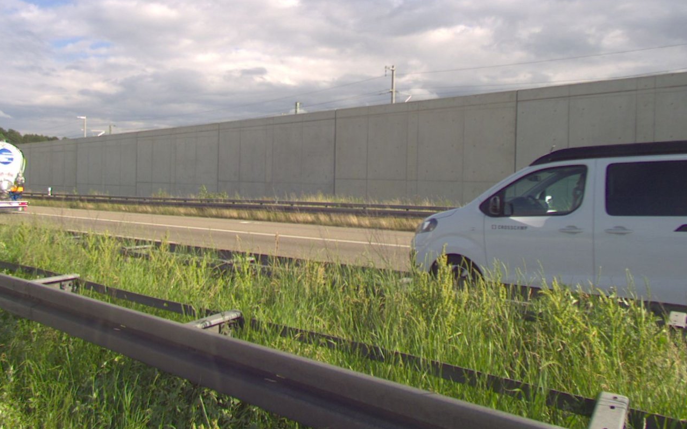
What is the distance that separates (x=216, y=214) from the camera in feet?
89.4

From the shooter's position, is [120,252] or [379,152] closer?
[120,252]

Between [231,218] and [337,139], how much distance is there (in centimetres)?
779

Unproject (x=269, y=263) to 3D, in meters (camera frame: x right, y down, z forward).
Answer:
(-1.53, 0.98, 11.02)

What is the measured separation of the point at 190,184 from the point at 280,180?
873cm

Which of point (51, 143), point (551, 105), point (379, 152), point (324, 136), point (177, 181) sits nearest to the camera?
point (551, 105)

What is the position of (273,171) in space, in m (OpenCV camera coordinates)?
(-4.37, -2.57, 33.14)

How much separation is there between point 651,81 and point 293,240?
15377 mm

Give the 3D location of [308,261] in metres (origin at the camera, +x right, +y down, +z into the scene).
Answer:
(-0.75, 0.95, 11.35)

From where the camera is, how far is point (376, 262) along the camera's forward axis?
1128 cm

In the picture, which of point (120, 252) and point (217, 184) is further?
point (217, 184)

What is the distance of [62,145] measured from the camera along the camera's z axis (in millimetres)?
49227

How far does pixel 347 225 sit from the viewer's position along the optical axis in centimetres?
2204

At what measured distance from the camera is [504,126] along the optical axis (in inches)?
977

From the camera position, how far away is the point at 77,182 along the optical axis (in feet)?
156

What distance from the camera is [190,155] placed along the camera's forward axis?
124 feet

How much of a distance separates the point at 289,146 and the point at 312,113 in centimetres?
257

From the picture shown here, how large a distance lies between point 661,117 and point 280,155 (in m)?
19.6

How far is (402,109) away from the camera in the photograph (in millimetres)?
27712

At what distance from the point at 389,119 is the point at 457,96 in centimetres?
373

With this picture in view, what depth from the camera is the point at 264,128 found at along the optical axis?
110 ft

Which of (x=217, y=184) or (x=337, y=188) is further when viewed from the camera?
(x=217, y=184)

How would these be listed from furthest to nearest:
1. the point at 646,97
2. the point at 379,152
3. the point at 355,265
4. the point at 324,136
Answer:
the point at 324,136 → the point at 379,152 → the point at 646,97 → the point at 355,265
